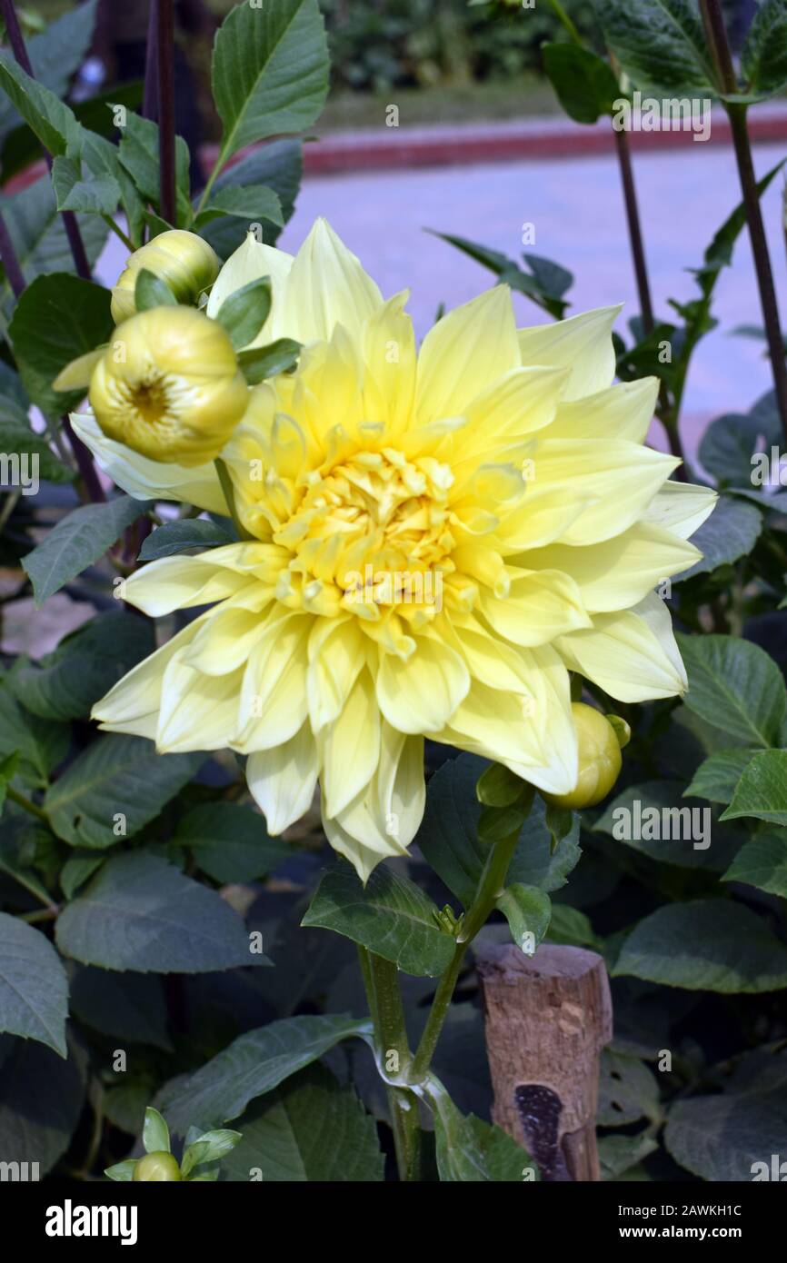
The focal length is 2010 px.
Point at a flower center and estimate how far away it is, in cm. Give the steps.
Position in the image: (372, 530)
Edge pixels: (290, 562), (446, 502)
Size in pixels = sqrt((446 - 290)^2 + (562 - 502)^2) = 167 px
Physical size: about 4.9 cm
Distance from the camera = focal length * physical size / size in pixels = 2010 * 4.9 / 167 = 59.0 cm
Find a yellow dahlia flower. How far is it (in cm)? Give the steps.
Position in the image: (417, 554)
Edge pixels: (250, 787), (594, 313)
Size in pixels = sqrt((594 - 250)^2 + (787 - 313)^2) = 586 px
Physical size: about 17.4 cm
Distance from the camera = focal length * physical size / size in pixels = 2010 * 17.4 / 586 = 59.7 cm
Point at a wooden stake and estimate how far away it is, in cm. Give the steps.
Position in the image: (546, 1049)
Edge pixels: (538, 949), (561, 1178)
Size in pixels = sqrt((561 - 538)^2 + (1178 - 949)^2) = 230 px
Physical size: about 8.3 cm
Distance from the camera = focal length * physical size / size in pixels = 2010 * 8.3 / 230 = 72.5 cm
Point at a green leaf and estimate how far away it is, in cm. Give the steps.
Position in the image: (254, 1068)
Edge pixels: (165, 1113), (368, 1022)
Size in pixels = sqrt((368 - 165)^2 + (1113 - 1022)^2) = 222 px
Physical size: about 8.2 cm
Distance from the camera = focal length * physical size / size in pixels = 2010 * 8.2 / 222 = 74.2 cm
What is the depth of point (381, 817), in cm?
59.8
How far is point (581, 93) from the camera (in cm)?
89.7
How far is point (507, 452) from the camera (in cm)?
59.6
